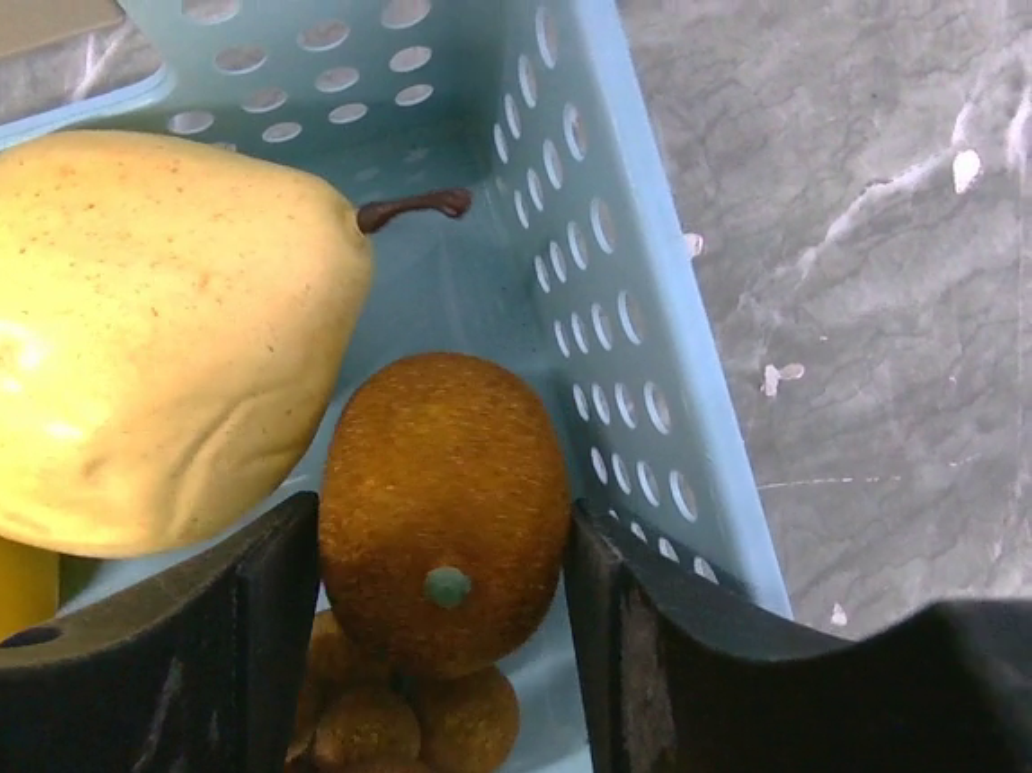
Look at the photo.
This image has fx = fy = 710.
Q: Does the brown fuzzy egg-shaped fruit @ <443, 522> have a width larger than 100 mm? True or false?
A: false
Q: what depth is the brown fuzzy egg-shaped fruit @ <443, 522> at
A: 112 mm
